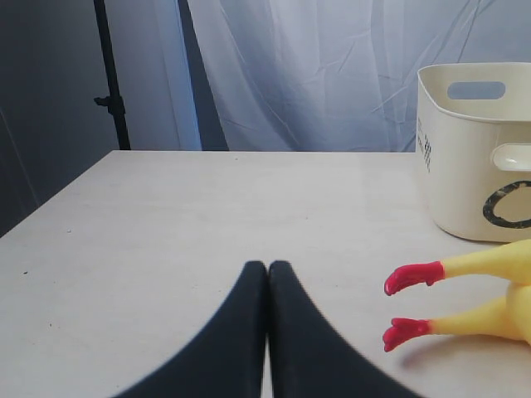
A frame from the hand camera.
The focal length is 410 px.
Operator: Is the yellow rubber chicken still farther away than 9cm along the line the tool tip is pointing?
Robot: yes
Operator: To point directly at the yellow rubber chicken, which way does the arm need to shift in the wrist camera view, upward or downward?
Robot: down
